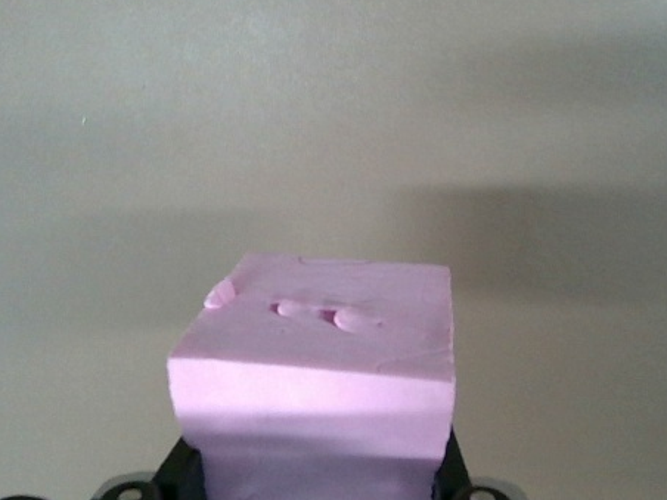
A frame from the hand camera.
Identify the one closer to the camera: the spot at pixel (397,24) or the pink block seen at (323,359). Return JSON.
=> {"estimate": "pink block seen at (323,359)"}
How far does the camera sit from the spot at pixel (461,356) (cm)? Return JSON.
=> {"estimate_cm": 34.5}
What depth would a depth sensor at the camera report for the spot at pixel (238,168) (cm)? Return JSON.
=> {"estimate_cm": 32.9}
